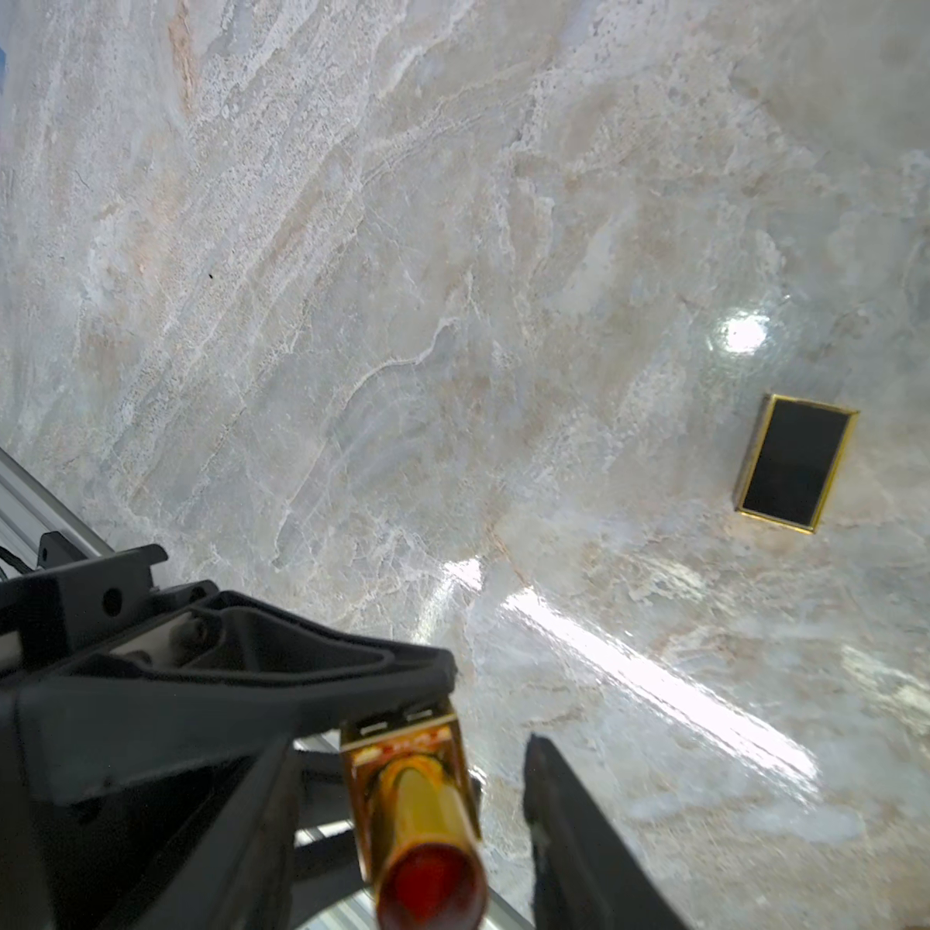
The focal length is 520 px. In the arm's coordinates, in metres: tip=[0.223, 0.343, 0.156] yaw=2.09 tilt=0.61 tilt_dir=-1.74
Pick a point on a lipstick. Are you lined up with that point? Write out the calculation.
Lipstick: pixel (416, 812)
Where the gripper would land if lowered straight down: (421, 762)
Error right in the image ~ 0.007 m
Error up in the image ~ 0.002 m
Image right, in the arm's axes = (cos(yaw), sin(yaw)) = (cos(2.09), sin(2.09)) = (-0.496, 0.868)
Image up, in the arm's axes = (-sin(yaw), cos(yaw)) = (-0.868, -0.496)
Move = error right * image right + error up * image up = 0.007 * (-0.496, 0.868) + 0.002 * (-0.868, -0.496) = (-0.005, 0.005) m
Target = tip + move = (0.223, 0.343) + (-0.005, 0.005) = (0.218, 0.348) m
Distance to move = sqrt((-0.005)**2 + 0.005**2) = 0.007 m
Lined up (within 0.02 m)? 0.007 < 0.02, so yes
